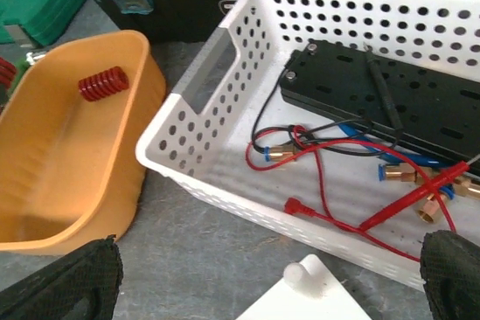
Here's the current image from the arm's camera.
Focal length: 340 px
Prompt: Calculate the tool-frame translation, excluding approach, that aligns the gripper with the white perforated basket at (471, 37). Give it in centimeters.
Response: right 16.5 cm, up 2.2 cm

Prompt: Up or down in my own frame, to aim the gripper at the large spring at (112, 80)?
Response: down

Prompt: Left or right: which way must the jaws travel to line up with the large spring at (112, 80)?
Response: left

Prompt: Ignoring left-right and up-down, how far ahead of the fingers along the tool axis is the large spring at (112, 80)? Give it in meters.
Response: 0.313 m

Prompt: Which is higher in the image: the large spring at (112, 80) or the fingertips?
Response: the large spring at (112, 80)

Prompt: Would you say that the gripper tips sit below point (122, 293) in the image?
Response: no

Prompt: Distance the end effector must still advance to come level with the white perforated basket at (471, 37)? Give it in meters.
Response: 0.206 m

